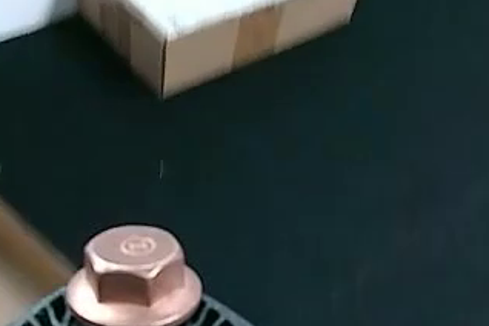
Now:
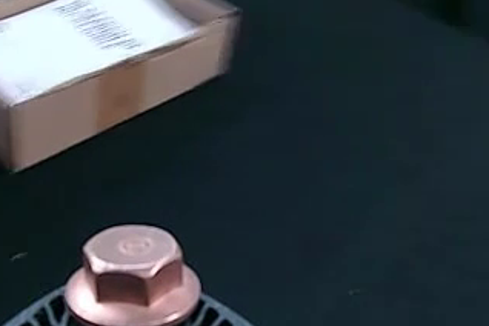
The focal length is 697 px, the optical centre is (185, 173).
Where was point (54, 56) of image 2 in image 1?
out of view
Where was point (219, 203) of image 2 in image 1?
[337, 142]
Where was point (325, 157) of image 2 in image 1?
[441, 109]
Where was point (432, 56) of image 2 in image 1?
out of view
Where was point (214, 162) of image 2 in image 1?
[335, 103]
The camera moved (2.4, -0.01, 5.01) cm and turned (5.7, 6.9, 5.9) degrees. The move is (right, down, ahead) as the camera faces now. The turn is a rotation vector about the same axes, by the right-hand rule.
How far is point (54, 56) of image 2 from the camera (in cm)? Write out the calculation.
In image 1: out of view, so can't triangulate
Estimated depth ≈ 42.8 cm
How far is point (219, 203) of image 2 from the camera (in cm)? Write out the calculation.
In image 1: (337, 142)
Lens distortion: small
Without the rotation = (337, 142) rotated by (-5.7, -6.9, -5.9) degrees = (251, 200)
Parallax in x = 251 − 219 = 32 px
Pixels from centre = 251 − 185 = 66 px
Depth = (focal length × move right − pixels from centre × move ahead) / parallax = (697 × 2.4 − 66 × 5.01) / 32 = (1672.8 − 330.66) / 32 = 1342.14 / 32 = 41.9 cm
